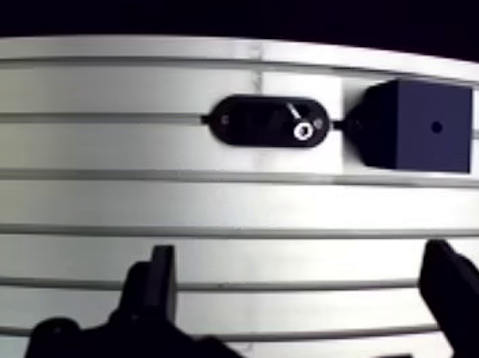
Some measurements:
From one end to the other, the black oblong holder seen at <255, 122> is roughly 11.7 cm.
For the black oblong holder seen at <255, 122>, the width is 4.4 cm.
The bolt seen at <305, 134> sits 44.9 cm from the camera.
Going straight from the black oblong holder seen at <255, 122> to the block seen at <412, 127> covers 13.4 cm.
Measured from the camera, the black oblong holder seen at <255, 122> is 44.6 cm away.
